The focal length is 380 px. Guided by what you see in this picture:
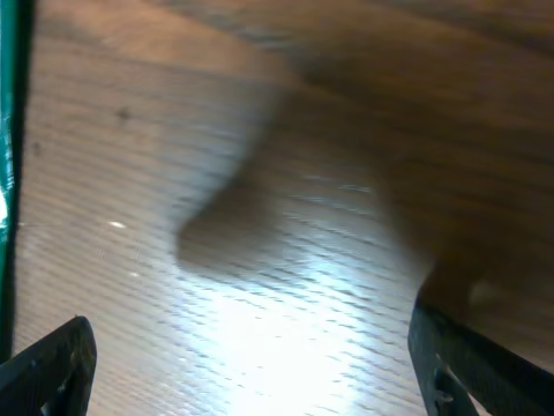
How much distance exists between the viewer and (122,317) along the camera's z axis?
0.423ft

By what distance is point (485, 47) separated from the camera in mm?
80

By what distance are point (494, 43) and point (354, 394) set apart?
9.6 cm

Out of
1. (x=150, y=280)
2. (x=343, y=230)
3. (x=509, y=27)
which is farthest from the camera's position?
(x=150, y=280)

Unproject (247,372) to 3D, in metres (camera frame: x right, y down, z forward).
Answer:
(-0.010, 0.053, 0.120)

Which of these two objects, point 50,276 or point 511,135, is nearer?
point 511,135

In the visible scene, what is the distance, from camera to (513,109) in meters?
0.082

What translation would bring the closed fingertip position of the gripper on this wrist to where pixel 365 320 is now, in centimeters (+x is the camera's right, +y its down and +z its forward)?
(3.3, -0.4, 1.0)

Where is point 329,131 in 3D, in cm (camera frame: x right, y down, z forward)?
(1.3, -1.9, 9.3)

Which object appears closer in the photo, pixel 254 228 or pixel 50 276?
pixel 254 228

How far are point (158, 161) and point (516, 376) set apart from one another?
95 mm

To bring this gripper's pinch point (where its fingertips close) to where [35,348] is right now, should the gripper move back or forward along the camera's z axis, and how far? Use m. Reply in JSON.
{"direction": "back", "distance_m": 0.024}

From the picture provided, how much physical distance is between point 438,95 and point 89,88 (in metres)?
0.095

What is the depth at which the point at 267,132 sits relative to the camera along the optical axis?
0.318ft

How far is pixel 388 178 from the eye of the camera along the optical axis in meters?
0.092

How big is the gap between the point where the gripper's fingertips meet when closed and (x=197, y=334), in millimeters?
33

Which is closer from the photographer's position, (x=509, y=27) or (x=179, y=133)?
(x=509, y=27)

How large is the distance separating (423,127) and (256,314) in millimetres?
69

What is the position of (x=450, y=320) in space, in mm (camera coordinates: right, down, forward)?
(38, 25, 86)

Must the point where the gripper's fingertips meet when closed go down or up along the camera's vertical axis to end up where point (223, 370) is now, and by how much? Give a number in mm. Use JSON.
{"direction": "down", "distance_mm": 19}

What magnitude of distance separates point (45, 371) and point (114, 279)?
5.7 centimetres

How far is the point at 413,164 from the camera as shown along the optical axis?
0.295ft

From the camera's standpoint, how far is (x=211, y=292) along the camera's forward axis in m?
0.115

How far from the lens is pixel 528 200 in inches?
3.38

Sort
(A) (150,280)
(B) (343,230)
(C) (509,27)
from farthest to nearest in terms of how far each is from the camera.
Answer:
(A) (150,280) → (B) (343,230) → (C) (509,27)

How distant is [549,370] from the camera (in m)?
0.095
